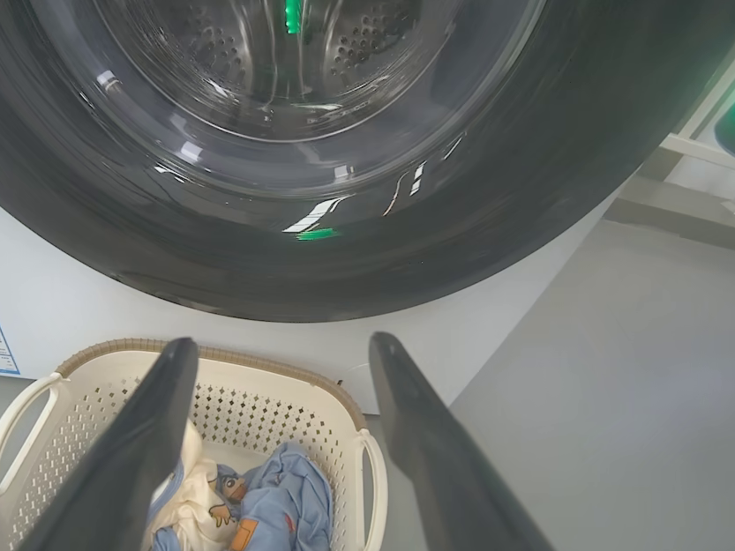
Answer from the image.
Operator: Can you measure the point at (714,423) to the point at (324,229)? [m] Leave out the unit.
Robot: 0.805
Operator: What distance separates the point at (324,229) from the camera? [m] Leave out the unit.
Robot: 0.326
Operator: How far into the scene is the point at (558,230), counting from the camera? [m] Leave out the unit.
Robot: 0.321
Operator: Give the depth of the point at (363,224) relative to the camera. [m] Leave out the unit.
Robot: 0.328
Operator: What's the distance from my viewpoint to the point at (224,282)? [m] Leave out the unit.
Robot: 0.327
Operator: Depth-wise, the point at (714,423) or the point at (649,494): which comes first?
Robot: point at (649,494)
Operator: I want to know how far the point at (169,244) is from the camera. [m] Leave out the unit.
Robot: 0.301
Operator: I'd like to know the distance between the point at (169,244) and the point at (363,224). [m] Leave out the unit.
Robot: 0.143
